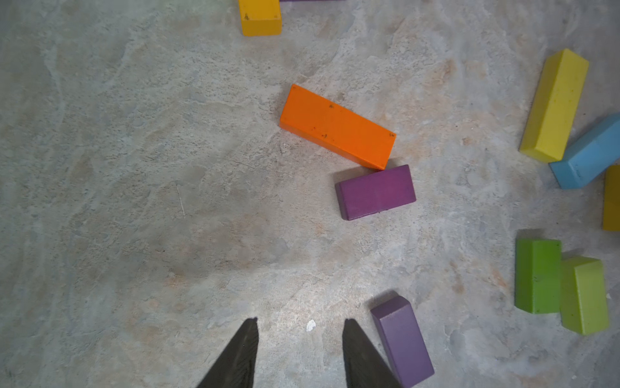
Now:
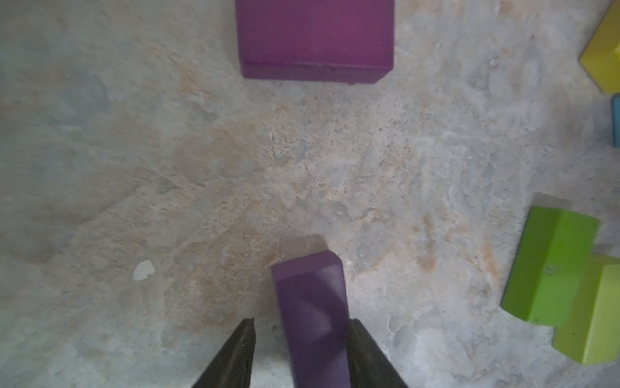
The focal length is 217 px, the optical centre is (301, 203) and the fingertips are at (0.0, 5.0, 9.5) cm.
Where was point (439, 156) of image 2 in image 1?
[450, 226]
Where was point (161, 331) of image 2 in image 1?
[322, 357]
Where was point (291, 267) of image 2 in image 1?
[382, 308]
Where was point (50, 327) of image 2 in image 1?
[273, 363]
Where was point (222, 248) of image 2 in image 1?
[345, 305]
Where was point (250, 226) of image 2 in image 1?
[357, 290]
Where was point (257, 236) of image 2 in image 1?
[362, 294]
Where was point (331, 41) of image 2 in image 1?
[385, 197]
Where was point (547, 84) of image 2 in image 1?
[503, 169]
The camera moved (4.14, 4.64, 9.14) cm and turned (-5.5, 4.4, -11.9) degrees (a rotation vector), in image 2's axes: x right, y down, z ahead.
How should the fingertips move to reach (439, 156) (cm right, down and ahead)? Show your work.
Match in image 1: (450, 226)
Lens distortion: small
Corrected for the turn = (450, 226) rotated by (5.5, -4.4, 11.9) degrees = (420, 231)
Parallax in y = 231 - 156 = 75 px
Pixels from centre = 231 - 203 = 28 px
Depth = (focal length * move down - pixels from centre * move ahead) / parallax = (217 * 4.64 - 28 * 9.14) / 75 = (1006.88 - 255.92) / 75 = 750.96 / 75 = 10.0 cm
Right of the camera = (x - centre x) * depth / focal length = (439 - 301) * 10.0 / 217 = 6.4 cm
Down from the camera = (y - centre y) * depth / focal length = (156 - 203) * 10.0 / 217 = -2.2 cm
From the fingertips = (right, down, depth) - fingertips = (6.4, -2.2, 10.0) - (0.0, 5.0, 9.5) = (6.4, -7.2, 0.5) cm
Is that point where the fingertips would close? no
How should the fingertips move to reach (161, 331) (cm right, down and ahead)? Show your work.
Match in image 1: (322, 357)
Lens distortion: small
Corrected for the turn = (322, 357) rotated by (5.5, -4.4, 11.9) degrees = (276, 327)
Parallax in x = 276 - 161 = 115 px
Pixels from centre = 276 - 301 = -25 px
Depth = (focal length * move right - pixels from centre * move ahead) / parallax = (217 * 4.14 - (-25) * 9.14) / 115 = (898.38 - (-228.5)) / 115 = 1126.88 / 115 = 9.8 cm
Right of the camera ~ -6.4 cm
Down from the camera ~ 5.4 cm
From the fingertips = (right, down, depth) - fingertips = (-6.4, 5.4, 9.8) - (0.0, 5.0, 9.5) = (-6.4, 0.4, 0.3) cm
Is that point where the fingertips would close? no
